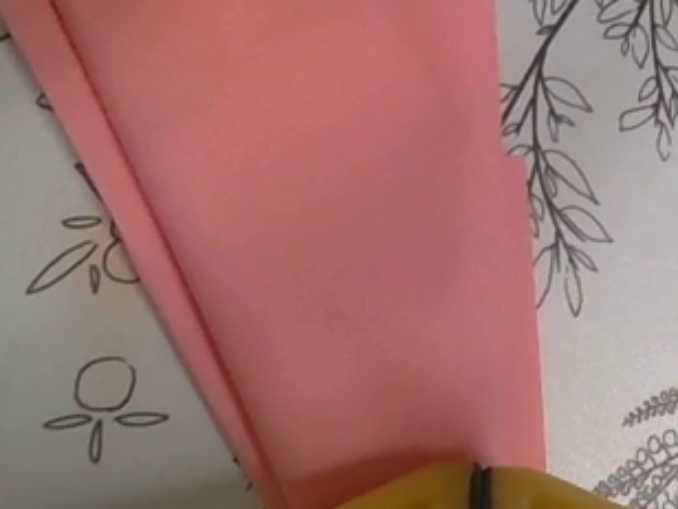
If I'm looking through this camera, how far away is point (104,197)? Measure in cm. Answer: 9.3 cm
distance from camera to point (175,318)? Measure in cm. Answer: 9.3 cm
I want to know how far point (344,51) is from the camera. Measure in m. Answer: 0.097 m
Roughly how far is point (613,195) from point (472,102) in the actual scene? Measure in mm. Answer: 22 mm
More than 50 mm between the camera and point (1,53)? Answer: yep
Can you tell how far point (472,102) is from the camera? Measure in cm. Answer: 10.0 cm
